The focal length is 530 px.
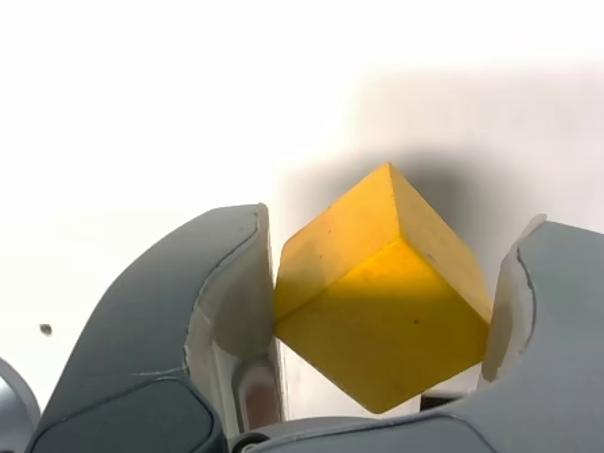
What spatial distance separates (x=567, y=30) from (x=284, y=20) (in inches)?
4.62

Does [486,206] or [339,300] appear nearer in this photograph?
[339,300]

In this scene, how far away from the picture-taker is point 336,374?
0.126m

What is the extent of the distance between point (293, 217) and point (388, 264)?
0.535 feet

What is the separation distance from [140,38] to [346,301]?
0.618 ft

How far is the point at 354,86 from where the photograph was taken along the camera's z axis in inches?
9.60

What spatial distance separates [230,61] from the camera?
0.246 m

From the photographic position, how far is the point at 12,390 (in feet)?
1.083

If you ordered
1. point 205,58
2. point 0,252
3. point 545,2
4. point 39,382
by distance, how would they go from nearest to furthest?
point 545,2
point 205,58
point 0,252
point 39,382

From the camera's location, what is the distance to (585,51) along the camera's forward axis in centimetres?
22.9

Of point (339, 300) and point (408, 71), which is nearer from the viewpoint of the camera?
point (339, 300)

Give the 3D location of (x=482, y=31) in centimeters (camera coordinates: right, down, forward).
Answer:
(7.5, -8.2, 23.0)

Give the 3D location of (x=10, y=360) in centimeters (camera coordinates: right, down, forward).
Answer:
(-19.5, 8.9, 33.2)

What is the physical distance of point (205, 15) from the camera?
240 mm

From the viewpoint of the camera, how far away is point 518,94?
23.8 centimetres

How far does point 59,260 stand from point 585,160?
278mm

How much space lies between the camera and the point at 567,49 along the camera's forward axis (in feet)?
0.751

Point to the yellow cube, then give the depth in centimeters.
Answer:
(381, 300), 11.4 centimeters
